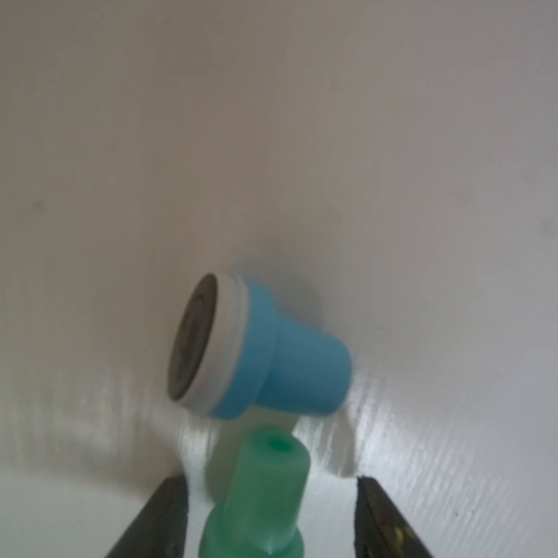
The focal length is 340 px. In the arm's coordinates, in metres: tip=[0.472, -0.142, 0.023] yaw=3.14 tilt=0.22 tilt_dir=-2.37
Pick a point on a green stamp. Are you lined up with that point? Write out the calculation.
Green stamp: pixel (262, 504)
Going straight down, the gripper lands at: (270, 494)
Offset right in the image ≈ -0.004 m
Offset up in the image ≈ 0.012 m (as if seen from straight overhead; perspective puts the point's pixel below the landing spot)
Image right, in the arm's axes = (cos(yaw), sin(yaw)) = (cos(3.14), sin(3.14)) = (-1.000, 0.002)
Image up, in the arm's axes = (-sin(yaw), cos(yaw)) = (-0.002, -1.000)
Move = offset right × image right + offset up × image up = -0.004 × (-1.000, 0.002) + 0.012 × (-0.002, -1.000) = (0.004, -0.012) m
Target = tip + move = (0.472, -0.142) + (0.004, -0.012) = (0.476, -0.154) m
Distance to move = √(0.004² + (-0.012)²) = 0.013 m
Lined up (within 0.02 m)? 0.013 < 0.02, so yes
